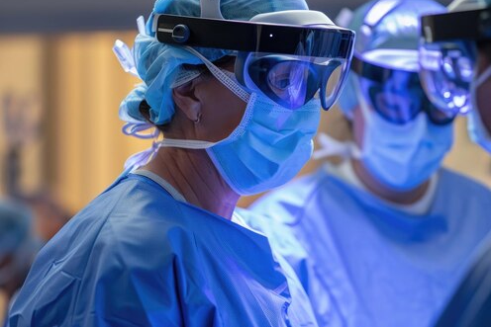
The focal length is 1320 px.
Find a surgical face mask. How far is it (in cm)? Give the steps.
Pixel: (260, 141)
Opposite edges: (161, 145), (316, 131)
Apparent size = sqrt((316 - 161)**2 + (145 - 131)**2) = 156 px
Real size ~ 16.5 cm
Depth = focal length * real size / apparent size = 1320 * 16.5 / 156 = 139.6 cm
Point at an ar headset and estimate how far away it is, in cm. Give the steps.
Pixel: (268, 44)
Opposite edges: (155, 15), (345, 76)
Apparent size = sqrt((345 - 155)**2 + (76 - 15)**2) = 200 px
Real size ~ 20.6 cm
Depth = focal length * real size / apparent size = 1320 * 20.6 / 200 = 136.0 cm
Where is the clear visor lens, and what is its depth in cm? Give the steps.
Pixel: (293, 77)
Opposite edges: (236, 71), (343, 82)
Apparent size = sqrt((343 - 236)**2 + (82 - 71)**2) = 108 px
Real size ~ 11.3 cm
Depth = focal length * real size / apparent size = 1320 * 11.3 / 108 = 138.1 cm
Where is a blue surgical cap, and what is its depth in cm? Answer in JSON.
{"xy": [185, 1], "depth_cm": 138.5}
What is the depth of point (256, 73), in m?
1.369
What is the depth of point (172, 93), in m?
1.386
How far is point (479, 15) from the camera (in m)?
1.210
